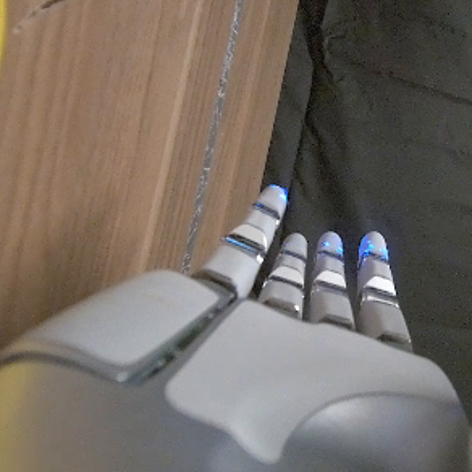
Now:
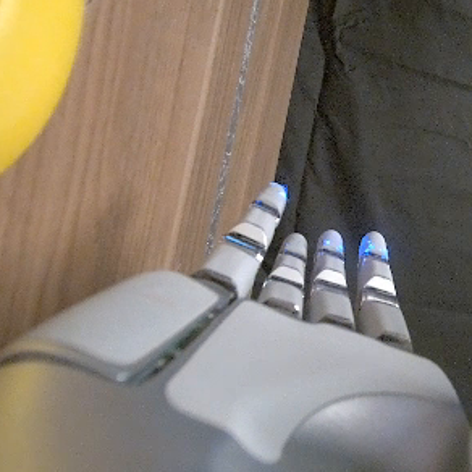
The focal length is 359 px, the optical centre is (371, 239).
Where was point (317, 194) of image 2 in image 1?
[304, 204]
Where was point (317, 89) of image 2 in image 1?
[305, 99]
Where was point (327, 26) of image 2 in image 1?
[315, 36]
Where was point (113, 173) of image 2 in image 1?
[67, 200]
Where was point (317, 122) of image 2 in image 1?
[304, 132]
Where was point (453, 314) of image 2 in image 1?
[443, 329]
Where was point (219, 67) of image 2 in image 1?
[195, 80]
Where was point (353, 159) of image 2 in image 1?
[341, 170]
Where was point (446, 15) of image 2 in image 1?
[436, 26]
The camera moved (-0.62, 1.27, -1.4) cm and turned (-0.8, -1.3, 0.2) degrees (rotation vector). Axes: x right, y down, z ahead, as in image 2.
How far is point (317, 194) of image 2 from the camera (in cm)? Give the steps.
In image 1: (304, 204)
Lens distortion: small
Corrected for the turn = (304, 204) rotated by (0.8, 1.3, -0.2) degrees = (312, 199)
Shift in x = 312 - 317 = -5 px, too small to triangulate
Depth ≈ 62.6 cm
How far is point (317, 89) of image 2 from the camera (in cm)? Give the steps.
In image 1: (305, 99)
Lens distortion: small, but non-square pixels can throw off triangulation
Depth ≈ 62.6 cm
